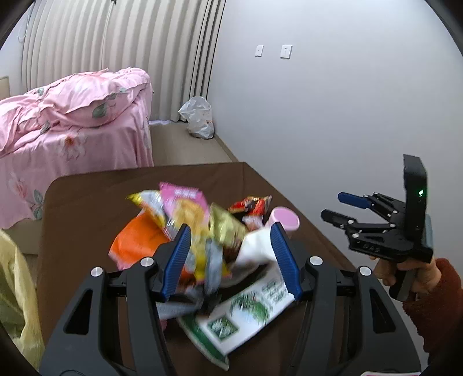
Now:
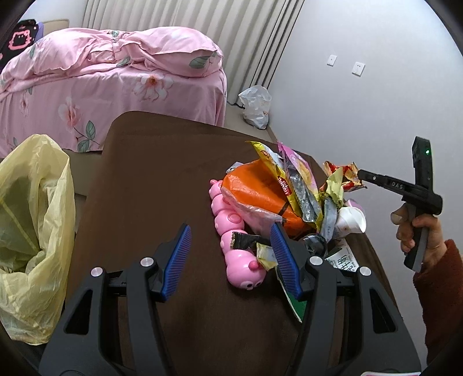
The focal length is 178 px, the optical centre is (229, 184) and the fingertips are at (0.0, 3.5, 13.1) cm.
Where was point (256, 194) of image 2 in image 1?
[142, 249]
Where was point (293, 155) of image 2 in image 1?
[172, 197]
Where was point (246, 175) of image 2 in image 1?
[135, 230]
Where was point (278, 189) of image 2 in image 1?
[163, 237]
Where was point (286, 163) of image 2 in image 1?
[164, 210]
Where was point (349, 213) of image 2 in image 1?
[254, 243]
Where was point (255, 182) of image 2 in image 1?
[143, 235]
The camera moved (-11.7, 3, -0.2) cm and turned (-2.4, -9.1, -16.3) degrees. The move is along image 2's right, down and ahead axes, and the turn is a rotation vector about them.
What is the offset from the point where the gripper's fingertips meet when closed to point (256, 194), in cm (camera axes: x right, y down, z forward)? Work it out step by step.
In image 1: (142, 249)
Lens distortion: too large to triangulate
Estimated depth ≈ 18.9 cm
Right of the camera = (x - centre x) * depth / focal length = (256 - 229) * 18.9 / 178 = 2.9 cm
Down from the camera = (y - centre y) * depth / focal length = (194 - 184) * 18.9 / 178 = 1.1 cm
From the fingertips = (right, down, depth) - fingertips = (2.9, 1.1, 18.9) - (0.0, 3.5, 13.1) = (2.9, -2.4, 5.8) cm
Between the fingers? no
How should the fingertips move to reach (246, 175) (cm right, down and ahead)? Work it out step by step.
In image 1: (135, 230)
Lens distortion: too large to triangulate
Estimated depth ≈ 21.6 cm
Right of the camera = (x - centre x) * depth / focal length = (246 - 229) * 21.6 / 178 = 2.1 cm
Down from the camera = (y - centre y) * depth / focal length = (175 - 184) * 21.6 / 178 = -1.1 cm
From the fingertips = (right, down, depth) - fingertips = (2.1, -1.1, 21.6) - (0.0, 3.5, 13.1) = (2.1, -4.6, 8.5) cm
Between the fingers? no
